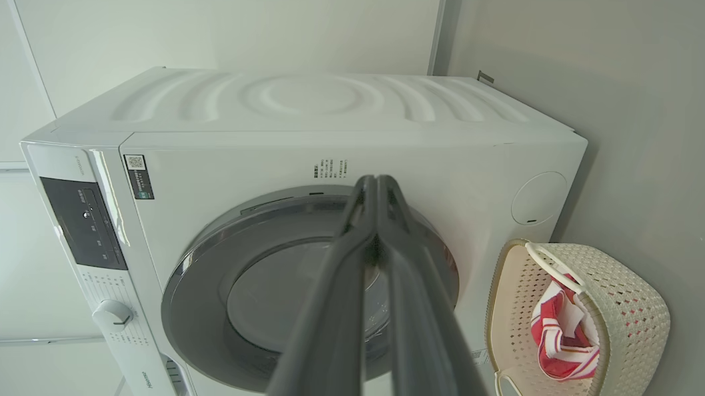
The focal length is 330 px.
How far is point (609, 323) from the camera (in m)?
0.37
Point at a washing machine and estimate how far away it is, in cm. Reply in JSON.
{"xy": [197, 171], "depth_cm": 40.2}
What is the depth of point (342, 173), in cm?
44.0
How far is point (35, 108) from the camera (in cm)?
81.0
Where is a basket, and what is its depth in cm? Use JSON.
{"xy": [629, 315], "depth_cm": 38.1}
